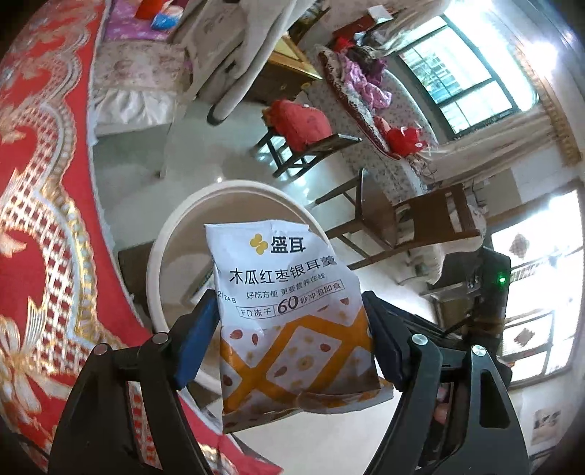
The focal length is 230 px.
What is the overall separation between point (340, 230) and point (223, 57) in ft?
3.19

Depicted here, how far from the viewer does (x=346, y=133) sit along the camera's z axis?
1936 mm

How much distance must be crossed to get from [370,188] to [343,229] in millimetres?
311

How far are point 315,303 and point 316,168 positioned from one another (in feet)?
5.63

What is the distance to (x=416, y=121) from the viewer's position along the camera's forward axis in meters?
2.01

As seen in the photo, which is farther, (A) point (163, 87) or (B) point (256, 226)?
(A) point (163, 87)

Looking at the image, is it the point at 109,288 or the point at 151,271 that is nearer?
the point at 109,288

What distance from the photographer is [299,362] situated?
0.300 feet

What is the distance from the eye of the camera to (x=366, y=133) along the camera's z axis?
1805 millimetres

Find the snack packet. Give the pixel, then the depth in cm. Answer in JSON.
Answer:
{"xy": [289, 311], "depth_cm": 10.4}

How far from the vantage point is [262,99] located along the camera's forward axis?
1.45m

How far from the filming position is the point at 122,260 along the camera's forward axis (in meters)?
0.34

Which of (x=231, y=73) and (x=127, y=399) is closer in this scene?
(x=127, y=399)

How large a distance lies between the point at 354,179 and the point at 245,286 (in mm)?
1325

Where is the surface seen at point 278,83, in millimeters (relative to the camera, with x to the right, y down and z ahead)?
(-81, -1089, 1311)

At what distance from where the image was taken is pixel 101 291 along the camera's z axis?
0.389 feet

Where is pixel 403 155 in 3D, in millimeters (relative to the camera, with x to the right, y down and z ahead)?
(1117, -818, 1897)

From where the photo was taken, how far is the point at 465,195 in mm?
1011
